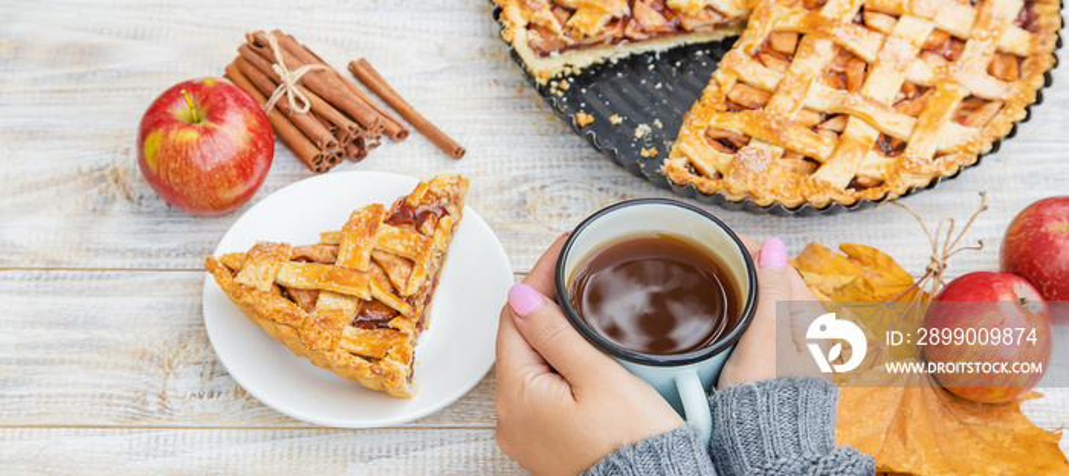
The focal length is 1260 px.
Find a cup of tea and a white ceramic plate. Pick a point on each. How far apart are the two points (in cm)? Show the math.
Cup of tea: at (660, 296), depth ≈ 55.1 cm
White ceramic plate: at (435, 345), depth ≈ 65.2 cm
Offset in the image plane ≈ 11.0 cm
Depth offset = 65.2 − 55.1 = 10.1 cm
Straight-line distance = √(offset in the image plane² + depth offset²) = √(11.0² + 10.1²) = 14.9 cm
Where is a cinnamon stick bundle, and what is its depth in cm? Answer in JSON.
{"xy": [310, 101], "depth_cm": 72.0}
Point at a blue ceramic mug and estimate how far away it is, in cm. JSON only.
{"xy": [666, 366], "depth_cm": 52.3}
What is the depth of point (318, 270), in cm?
63.6
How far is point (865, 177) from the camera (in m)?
0.697
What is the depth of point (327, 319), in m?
0.625
